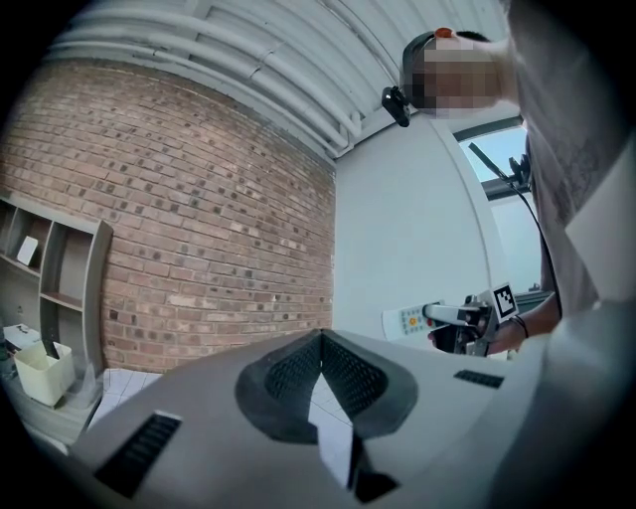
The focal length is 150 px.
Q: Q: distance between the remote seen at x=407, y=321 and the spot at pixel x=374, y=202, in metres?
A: 1.093m
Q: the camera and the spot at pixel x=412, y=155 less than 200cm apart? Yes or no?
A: Yes
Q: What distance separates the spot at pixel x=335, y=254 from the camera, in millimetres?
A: 1296mm
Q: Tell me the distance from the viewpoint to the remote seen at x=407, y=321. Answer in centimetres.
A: 23.4cm
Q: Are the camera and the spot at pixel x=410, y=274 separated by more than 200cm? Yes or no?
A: No
